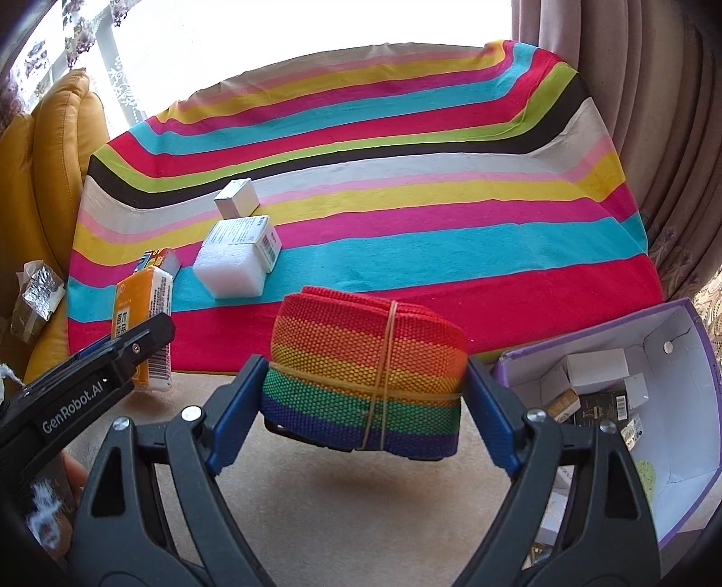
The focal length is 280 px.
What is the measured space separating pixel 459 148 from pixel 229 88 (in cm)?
50.6

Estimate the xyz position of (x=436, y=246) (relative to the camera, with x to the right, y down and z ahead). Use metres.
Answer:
(0.066, -0.035, 0.246)

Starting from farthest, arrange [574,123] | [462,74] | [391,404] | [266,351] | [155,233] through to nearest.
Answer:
1. [462,74]
2. [155,233]
3. [574,123]
4. [266,351]
5. [391,404]

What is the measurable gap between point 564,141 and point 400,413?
442mm

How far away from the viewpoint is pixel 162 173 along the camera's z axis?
1.354 feet

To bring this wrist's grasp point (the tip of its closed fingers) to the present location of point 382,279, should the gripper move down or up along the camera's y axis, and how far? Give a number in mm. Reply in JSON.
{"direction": "up", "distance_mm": 42}

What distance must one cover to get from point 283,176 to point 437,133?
258mm

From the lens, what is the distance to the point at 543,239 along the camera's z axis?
23.7cm

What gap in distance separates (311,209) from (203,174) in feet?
0.926

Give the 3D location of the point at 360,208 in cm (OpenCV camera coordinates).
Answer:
(-0.4, -8.3, 29.3)

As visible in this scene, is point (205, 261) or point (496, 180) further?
point (496, 180)

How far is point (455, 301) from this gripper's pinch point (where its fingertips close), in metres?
0.109

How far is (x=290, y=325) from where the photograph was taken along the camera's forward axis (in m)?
0.098

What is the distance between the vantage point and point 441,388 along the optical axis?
0.092 metres

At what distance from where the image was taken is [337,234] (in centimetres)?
27.1

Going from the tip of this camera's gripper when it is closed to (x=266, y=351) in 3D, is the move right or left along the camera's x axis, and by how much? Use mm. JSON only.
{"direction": "left", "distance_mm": 76}

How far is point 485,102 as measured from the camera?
1.314 ft

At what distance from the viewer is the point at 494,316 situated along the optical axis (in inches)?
7.72

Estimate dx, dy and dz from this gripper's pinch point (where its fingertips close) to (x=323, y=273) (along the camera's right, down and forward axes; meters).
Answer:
(-0.037, -0.047, 0.114)

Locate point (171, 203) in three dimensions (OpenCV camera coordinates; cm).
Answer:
(-33.2, -14.0, 38.0)

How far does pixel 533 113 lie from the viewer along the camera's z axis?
1.083ft

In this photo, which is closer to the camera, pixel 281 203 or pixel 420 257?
pixel 420 257

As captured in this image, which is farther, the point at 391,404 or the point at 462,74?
the point at 462,74

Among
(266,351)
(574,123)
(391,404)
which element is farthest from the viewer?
(574,123)

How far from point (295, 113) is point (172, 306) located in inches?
17.04

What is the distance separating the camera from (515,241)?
23.9 centimetres

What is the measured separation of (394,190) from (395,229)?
6.9 centimetres
